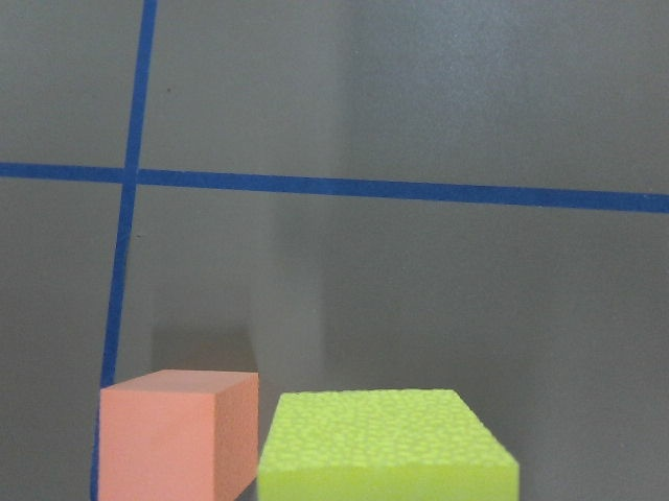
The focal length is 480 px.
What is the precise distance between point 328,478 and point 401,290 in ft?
0.600

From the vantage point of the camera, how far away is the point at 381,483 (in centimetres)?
10.2

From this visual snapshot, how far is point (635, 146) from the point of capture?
261 mm

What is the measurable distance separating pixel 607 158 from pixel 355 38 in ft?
0.524

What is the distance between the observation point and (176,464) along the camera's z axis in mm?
234

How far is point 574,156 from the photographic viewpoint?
0.874 ft

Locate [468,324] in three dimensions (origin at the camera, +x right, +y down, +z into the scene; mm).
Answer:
(75, 43, 271)

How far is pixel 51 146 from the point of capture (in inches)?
12.80

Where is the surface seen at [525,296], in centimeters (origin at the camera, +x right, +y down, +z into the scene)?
(10.5, 2.7, 26.7)

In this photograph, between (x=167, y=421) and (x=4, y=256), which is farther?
(x=4, y=256)

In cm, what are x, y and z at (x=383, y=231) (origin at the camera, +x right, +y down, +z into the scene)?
(2.8, -1.0, 28.3)

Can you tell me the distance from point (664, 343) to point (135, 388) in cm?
27.6

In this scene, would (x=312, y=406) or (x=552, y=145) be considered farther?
(x=552, y=145)

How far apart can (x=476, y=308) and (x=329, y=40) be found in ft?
0.599

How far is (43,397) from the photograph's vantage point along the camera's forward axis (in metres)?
0.315

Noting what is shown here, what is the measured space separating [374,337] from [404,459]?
0.175 m

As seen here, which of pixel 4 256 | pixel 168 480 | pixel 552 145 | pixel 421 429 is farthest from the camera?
pixel 4 256

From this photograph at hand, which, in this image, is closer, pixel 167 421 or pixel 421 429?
pixel 421 429

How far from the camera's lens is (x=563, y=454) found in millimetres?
259

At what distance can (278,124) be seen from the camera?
0.298 m

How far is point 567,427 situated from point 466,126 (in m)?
0.175

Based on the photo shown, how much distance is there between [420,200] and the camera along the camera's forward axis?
0.280 meters

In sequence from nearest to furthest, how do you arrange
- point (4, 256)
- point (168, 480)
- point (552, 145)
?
point (168, 480)
point (552, 145)
point (4, 256)
